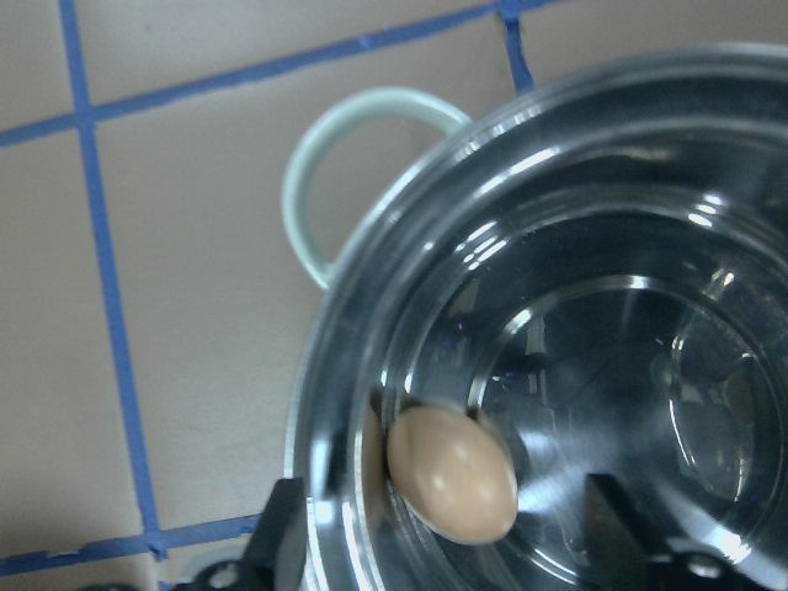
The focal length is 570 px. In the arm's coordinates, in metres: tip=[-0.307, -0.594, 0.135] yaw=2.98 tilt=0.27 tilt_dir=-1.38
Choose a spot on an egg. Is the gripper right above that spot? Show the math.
Egg: pixel (452, 473)
Spot straight below the gripper: (446, 468)
Error right in the image ~ 0.002 m
Error up in the image ~ -0.003 m
Image right, in the arm's axes = (cos(yaw), sin(yaw)) = (cos(2.98), sin(2.98)) = (-0.987, 0.161)
Image up, in the arm's axes = (-sin(yaw), cos(yaw)) = (-0.161, -0.987)
Move = error right * image right + error up * image up = 0.002 * (-0.987, 0.161) + (-0.003) * (-0.161, -0.987) = (-0.001, 0.003) m
Goal = tip + move = (-0.307, -0.594) + (-0.001, 0.003) = (-0.308, -0.591) m
Length of the move = sqrt((-0.001)**2 + 0.003**2) = 0.003 m
Lined up (within 0.02 m)? 0.003 < 0.02, so yes
